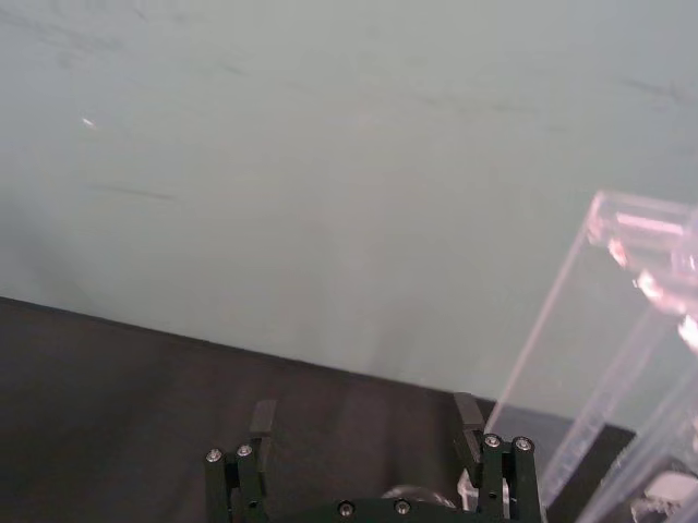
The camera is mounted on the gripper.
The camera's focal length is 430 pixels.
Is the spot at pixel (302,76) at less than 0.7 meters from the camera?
yes
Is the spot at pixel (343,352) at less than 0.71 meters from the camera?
yes
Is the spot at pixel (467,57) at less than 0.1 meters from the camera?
no
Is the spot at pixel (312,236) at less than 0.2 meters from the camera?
no
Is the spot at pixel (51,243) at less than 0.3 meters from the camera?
no
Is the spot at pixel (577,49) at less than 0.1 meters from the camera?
no
